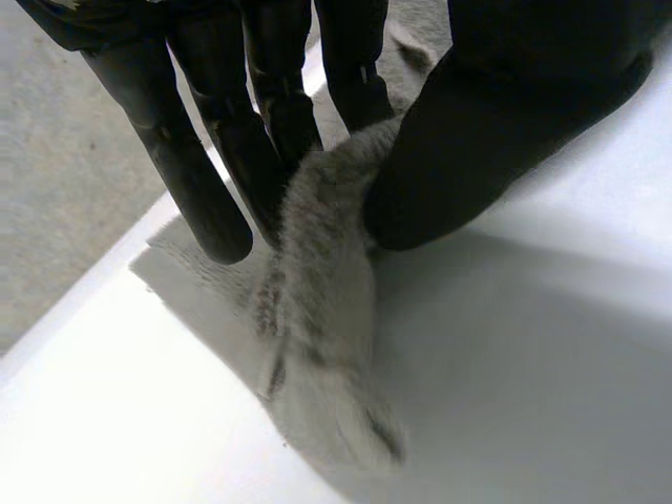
From where this photo was taken, how far away is the point at (111,112), in cm? Number only. Answer: 52
Not the pixel distance, the real one: how far is the point at (38,101) from the point at (17,74), in cm? Number only. Answer: 3
Estimate, in the real 3D scene, the distance from the point at (27,342) to the point at (111,112). Measure in cm. Number only. Answer: 29
Give me the depth of the point at (27,342). Measure in cm. Number only. Answer: 46
